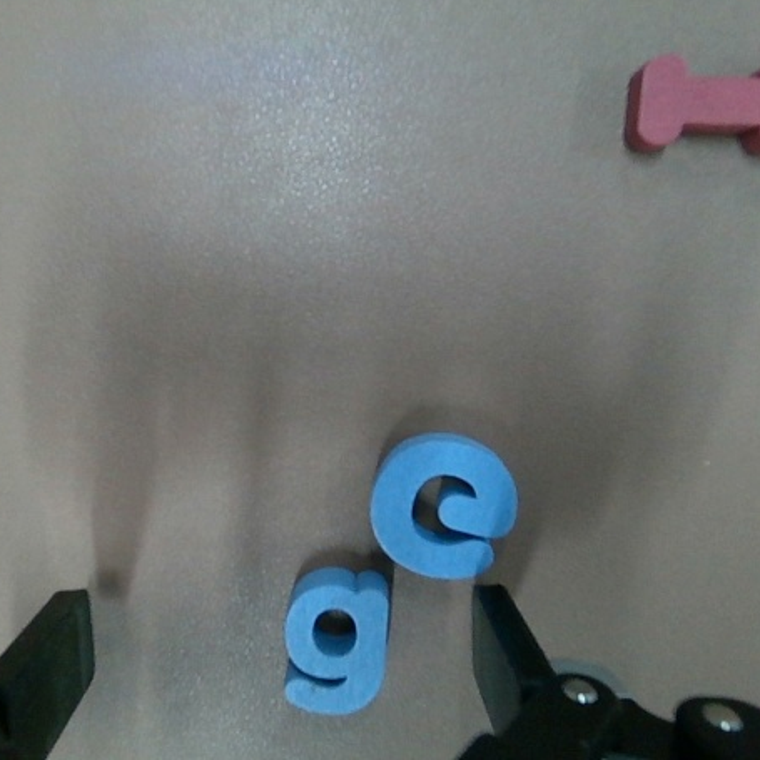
Question: Determine how far the end effector tips are from the small blue letter at [334, 675].
Answer: I'd put it at 0.9 in.

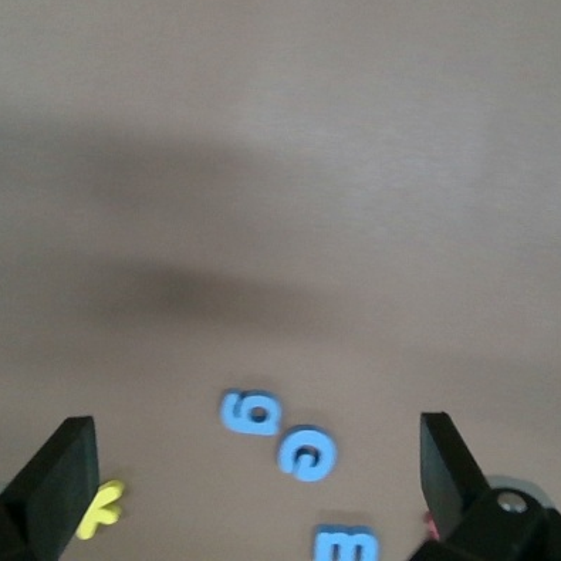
Question: Determine how far the end effector tips are from the small blue letter at [307, 455].
Answer: I'd put it at 6.8 in.

